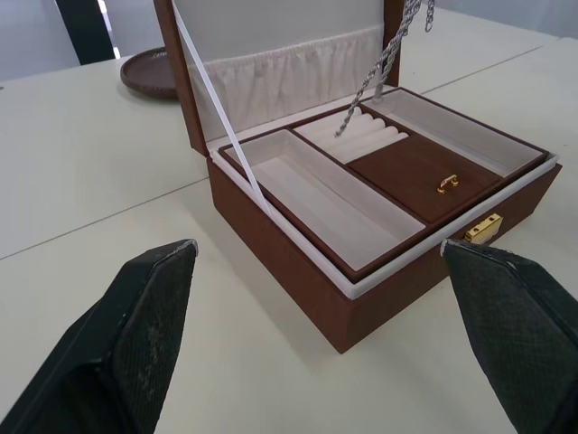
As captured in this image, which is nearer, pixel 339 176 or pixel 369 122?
pixel 339 176

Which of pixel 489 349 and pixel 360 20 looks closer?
pixel 489 349

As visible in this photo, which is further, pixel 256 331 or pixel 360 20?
pixel 360 20

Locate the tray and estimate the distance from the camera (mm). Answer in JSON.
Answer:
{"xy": [319, 192], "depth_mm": 275}

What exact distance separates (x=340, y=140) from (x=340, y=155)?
24 millimetres

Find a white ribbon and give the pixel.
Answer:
(222, 115)

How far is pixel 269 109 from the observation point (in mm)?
321

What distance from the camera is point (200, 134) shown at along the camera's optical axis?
10.91 inches

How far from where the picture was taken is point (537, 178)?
0.27 metres

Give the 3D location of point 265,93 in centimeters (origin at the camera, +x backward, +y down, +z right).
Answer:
(-31.1, -10.7, -2.2)

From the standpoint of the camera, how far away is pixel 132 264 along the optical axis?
0.07 m

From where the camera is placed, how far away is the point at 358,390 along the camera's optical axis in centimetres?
20.3

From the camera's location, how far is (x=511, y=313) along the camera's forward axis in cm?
7.1

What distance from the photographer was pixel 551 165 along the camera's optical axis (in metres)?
0.27

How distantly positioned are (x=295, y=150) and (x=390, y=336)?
161 millimetres

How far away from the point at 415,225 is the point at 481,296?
0.14 metres

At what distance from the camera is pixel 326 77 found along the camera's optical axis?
0.34 meters

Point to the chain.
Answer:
(392, 49)

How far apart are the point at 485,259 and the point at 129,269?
7.8cm

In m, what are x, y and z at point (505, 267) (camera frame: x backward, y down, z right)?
(-0.074, 0.011, 0.045)
